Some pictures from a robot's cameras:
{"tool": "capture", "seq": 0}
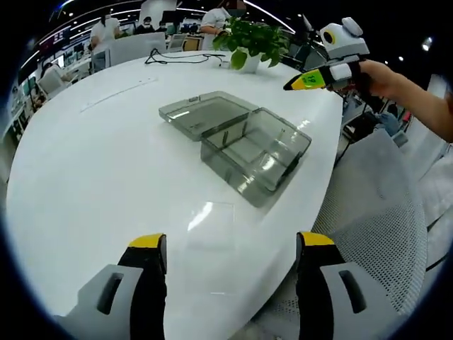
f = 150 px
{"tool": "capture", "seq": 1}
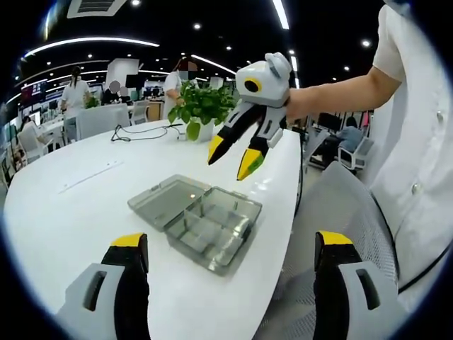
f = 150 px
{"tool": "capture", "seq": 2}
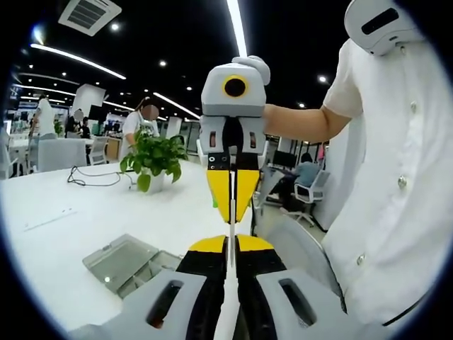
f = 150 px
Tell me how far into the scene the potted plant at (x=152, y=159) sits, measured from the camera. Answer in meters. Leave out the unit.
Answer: 0.621
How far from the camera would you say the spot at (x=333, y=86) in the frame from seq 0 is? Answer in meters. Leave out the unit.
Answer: 0.160
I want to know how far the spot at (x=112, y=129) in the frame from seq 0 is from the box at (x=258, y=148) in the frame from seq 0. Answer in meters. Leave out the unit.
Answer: 0.291
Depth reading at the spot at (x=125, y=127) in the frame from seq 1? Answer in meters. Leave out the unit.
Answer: 0.885
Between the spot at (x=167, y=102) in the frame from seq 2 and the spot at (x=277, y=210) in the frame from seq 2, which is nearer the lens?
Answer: spot at (x=277, y=210) in the frame from seq 2
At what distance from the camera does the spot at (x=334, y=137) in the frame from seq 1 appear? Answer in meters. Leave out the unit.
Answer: 2.155
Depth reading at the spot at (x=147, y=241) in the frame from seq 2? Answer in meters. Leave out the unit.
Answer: 0.333
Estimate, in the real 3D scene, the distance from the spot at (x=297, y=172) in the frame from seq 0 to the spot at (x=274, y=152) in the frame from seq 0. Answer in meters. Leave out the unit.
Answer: 0.057
